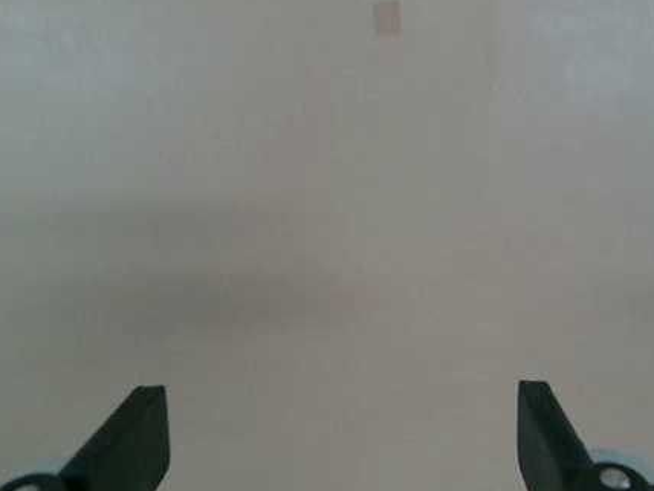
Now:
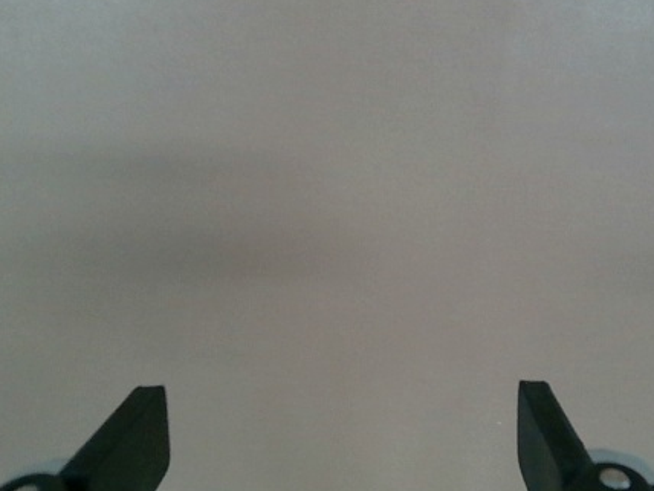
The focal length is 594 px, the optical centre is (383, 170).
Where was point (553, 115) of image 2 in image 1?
[540, 176]
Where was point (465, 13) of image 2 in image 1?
[448, 79]
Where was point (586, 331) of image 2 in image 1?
[584, 392]
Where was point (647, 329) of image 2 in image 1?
[646, 388]
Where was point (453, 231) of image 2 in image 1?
[445, 294]
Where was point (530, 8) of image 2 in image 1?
[512, 73]
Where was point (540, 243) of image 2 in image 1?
[533, 304]
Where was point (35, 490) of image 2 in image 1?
on the gripper
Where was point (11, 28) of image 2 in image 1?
[8, 106]
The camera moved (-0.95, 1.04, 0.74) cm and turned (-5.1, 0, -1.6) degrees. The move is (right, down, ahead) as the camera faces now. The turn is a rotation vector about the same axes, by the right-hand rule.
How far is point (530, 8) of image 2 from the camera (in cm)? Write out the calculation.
Match in image 1: (512, 73)
Lens distortion: small
With the camera's turn undone = (512, 73) rotated by (5.1, 0, 1.6) degrees = (518, 22)
Parallax in y = 22 - 8 = 14 px
Pixels from centre = 22 - 170 = -148 px
Depth = (focal length * move down - pixels from centre * move ahead) / parallax = (594 * 1.04 - (-148) * 0.74) / 14 = (617.76 - (-109.52)) / 14 = 727.28 / 14 = 51.9 cm
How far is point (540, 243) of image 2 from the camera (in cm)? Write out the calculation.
Match in image 1: (533, 304)
Lens distortion: small
With the camera's turn undone = (533, 304) rotated by (5.1, 0, 1.6) degrees = (528, 253)
Parallax in x = 528 - 540 = -12 px
Pixels from centre = 528 - 383 = 145 px
Depth = (focal length * move right - pixels from centre * move ahead) / parallax = (594 * (-0.95) - 145 * 0.74) / (-12) = (-564.3 - 107.3) / (-12) = -671.6 / (-12) = 56.0 cm
